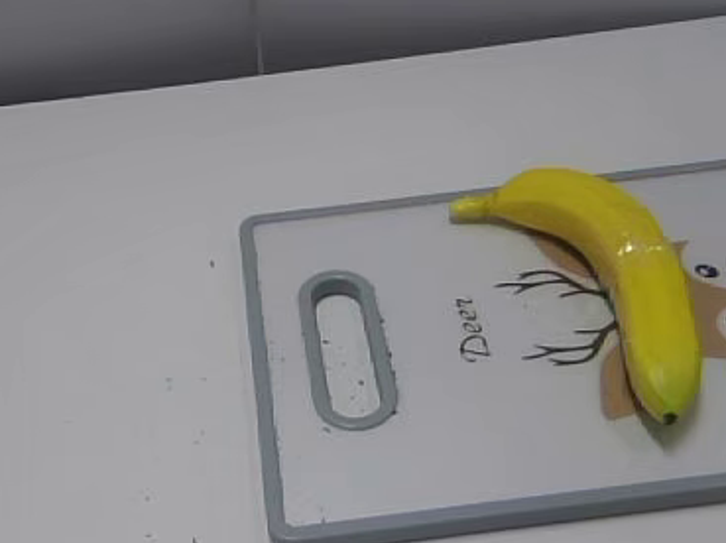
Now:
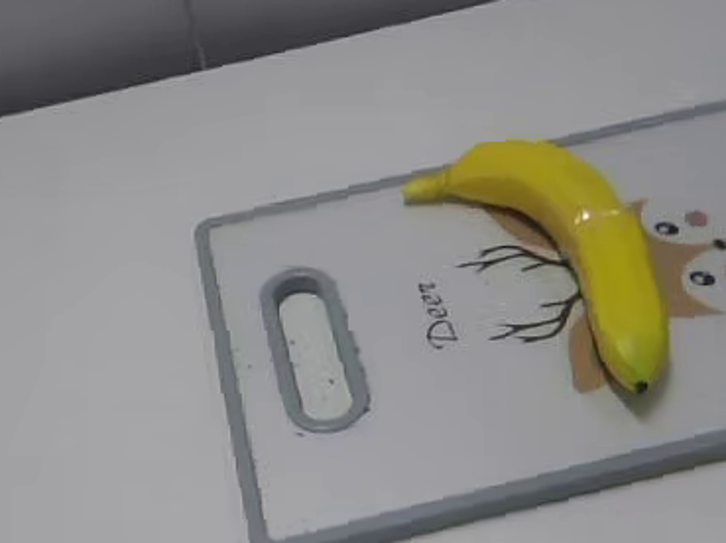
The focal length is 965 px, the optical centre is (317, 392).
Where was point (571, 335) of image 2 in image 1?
[603, 363]
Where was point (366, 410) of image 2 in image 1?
[394, 412]
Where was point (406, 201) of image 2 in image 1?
[451, 218]
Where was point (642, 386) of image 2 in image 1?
[671, 418]
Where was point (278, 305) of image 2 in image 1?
[315, 305]
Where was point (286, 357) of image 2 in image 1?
[319, 354]
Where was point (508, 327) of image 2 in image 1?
[541, 349]
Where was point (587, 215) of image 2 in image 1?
[630, 248]
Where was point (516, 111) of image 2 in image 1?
[567, 144]
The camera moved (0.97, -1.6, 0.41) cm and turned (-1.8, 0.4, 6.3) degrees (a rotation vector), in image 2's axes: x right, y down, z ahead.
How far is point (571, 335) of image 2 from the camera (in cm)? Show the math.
In image 1: (603, 363)
Lens distortion: small
Without the rotation = (603, 363) rotated by (1.8, -0.4, -6.3) degrees = (590, 302)
Shift in y = 302 − 335 = -33 px
Pixels from centre = 302 − 392 = -90 px
Depth = (focal length × move down − pixels from centre × move ahead) / shift = (965 × (-1.6) − (-90) × 0.41) / (-33) = (-1544 − (-36.9)) / (-33) = -1507.1 / (-33) = 45.7 cm
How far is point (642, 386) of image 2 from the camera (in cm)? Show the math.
In image 1: (671, 418)
Lens distortion: small
Without the rotation = (671, 418) rotated by (1.8, -0.4, -6.3) degrees = (663, 349)
Shift in y = 349 − 386 = -37 px
Pixels from centre = 349 − 392 = -43 px
Depth = (focal length × move down − pixels from centre × move ahead) / shift = (965 × (-1.6) − (-43) × 0.41) / (-37) = (-1544 − (-17.63)) / (-37) = -1526.37 / (-37) = 41.3 cm
